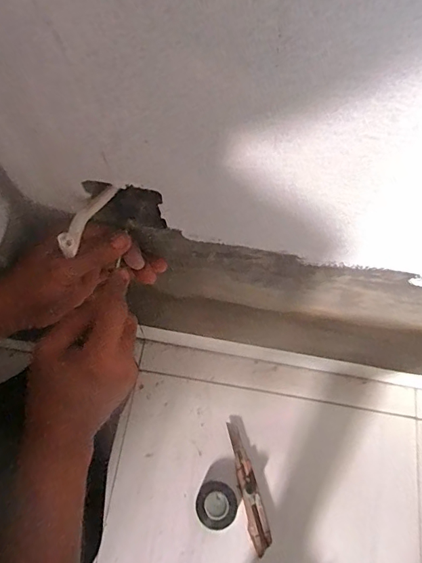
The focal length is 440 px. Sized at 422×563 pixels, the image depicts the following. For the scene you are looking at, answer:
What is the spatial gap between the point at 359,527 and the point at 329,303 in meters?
0.465

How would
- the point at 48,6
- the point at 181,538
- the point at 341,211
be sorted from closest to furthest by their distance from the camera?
1. the point at 48,6
2. the point at 341,211
3. the point at 181,538

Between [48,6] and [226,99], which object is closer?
[48,6]

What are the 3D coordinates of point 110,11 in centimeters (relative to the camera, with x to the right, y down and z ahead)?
(-4.5, -12.1, 18.6)

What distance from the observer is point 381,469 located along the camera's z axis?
0.773m

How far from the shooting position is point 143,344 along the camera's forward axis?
0.826 meters

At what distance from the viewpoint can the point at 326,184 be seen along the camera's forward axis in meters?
0.285

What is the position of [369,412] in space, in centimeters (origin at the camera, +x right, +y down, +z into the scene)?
(28.1, 22.9, 80.8)

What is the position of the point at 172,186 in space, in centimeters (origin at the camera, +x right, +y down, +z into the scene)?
(-2.9, -7.1, 32.2)

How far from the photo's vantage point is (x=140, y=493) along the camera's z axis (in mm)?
752

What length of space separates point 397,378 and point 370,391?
0.056 metres

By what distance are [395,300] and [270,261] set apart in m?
0.143

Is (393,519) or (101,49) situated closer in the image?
(101,49)

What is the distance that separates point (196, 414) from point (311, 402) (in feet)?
0.674

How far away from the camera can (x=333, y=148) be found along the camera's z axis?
25.1 centimetres

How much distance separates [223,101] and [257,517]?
27.37 inches

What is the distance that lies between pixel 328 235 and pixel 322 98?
0.485 feet

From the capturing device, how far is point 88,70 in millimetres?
221

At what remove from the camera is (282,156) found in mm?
265

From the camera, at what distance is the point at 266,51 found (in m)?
0.195

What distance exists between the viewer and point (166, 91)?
22.7 centimetres

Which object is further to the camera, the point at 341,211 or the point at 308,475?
the point at 308,475

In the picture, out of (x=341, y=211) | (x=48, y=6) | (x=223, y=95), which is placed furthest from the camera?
(x=341, y=211)
